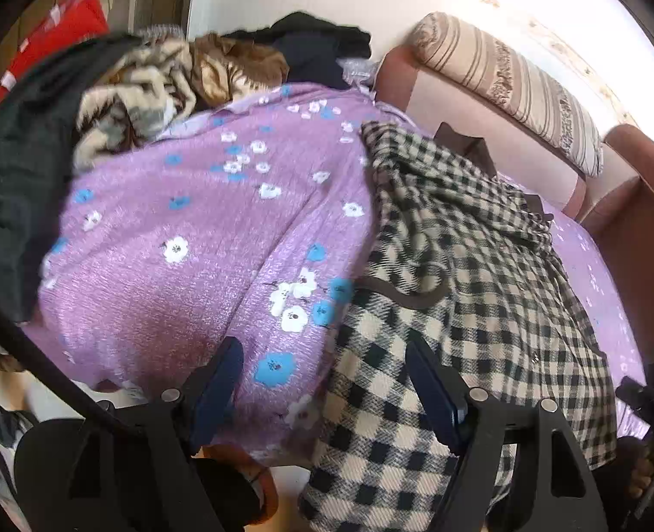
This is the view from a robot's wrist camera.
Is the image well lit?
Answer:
Yes, the scene is brightly lit and most of it is clear.
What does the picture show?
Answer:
Two black grippers reach toward a checked garment lying on a purple flowered sheet, with a striped pillow and other clothes or fabrics around it.
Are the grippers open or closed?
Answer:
Both visible grippers look open, with their jaws apart.
how far is the surface at column 207, row 157 from the purple flowered sheet at column 190, row 241 in real life
Measure in centimeters. No need to be exact.
Answer:
14 centimeters
Measure how far the striped pillow at column 513, row 86 and the surface at column 272, row 154 are from each other. Measure in centimeters. No need to be exact.
Answer:
71 centimeters
ok so the striped pillow at column 513, row 86 and the purple flowered sheet at column 190, row 241, which one is further away from the camera in this shot
Answer:
The striped pillow
